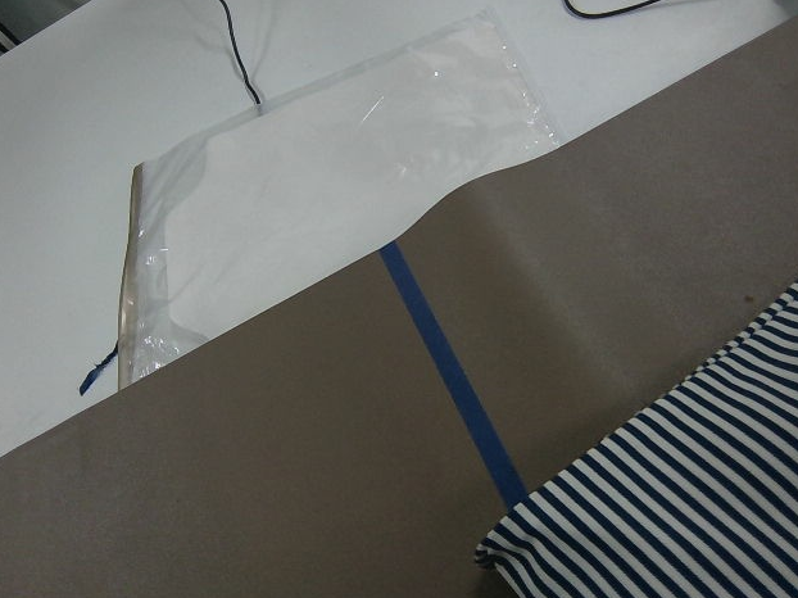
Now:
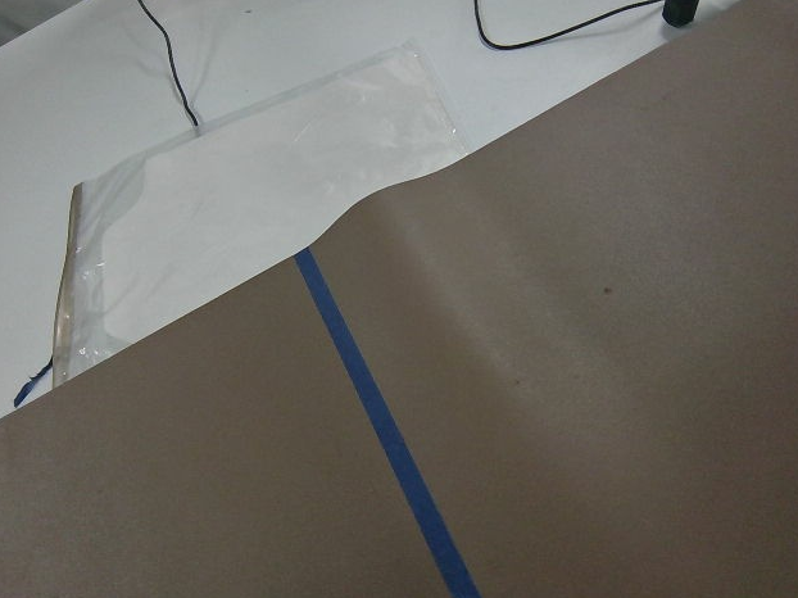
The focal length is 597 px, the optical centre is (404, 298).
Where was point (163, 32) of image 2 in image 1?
[223, 4]
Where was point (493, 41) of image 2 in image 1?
[579, 9]
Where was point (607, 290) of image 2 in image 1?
[747, 299]
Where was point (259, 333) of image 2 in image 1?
[344, 334]
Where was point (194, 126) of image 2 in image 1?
[256, 104]
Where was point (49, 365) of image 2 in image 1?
[114, 352]
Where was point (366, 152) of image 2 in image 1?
[440, 132]
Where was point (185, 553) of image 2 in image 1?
[271, 575]
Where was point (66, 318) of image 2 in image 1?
[130, 305]
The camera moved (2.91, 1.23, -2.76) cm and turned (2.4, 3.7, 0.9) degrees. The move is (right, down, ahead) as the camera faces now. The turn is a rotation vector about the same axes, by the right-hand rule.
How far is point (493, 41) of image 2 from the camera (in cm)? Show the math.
In image 1: (579, 9)
Lens distortion: small
Corrected for the turn = (579, 9) rotated by (-2.4, -3.7, -0.9) degrees = (531, 41)
Shift in x = 531 - 493 = 38 px
Pixels from centre = 531 - 404 = 127 px
Depth = (focal length × move right - pixels from centre × move ahead) / shift = (597 × 2.91 - 127 × (-2.76)) / 38 = (1737.27 - (-350.52)) / 38 = 2087.79 / 38 = 54.9 cm
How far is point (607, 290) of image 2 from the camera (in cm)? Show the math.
In image 1: (747, 299)
Lens distortion: small
Corrected for the turn = (747, 299) rotated by (-2.4, -3.7, -0.9) degrees = (698, 319)
Shift in x = 698 - 607 = 91 px
Pixels from centre = 698 - 404 = 294 px
Depth = (focal length × move right - pixels from centre × move ahead) / shift = (597 × 2.91 - 294 × (-2.76)) / 91 = (1737.27 - (-811.44)) / 91 = 2548.71 / 91 = 28.0 cm
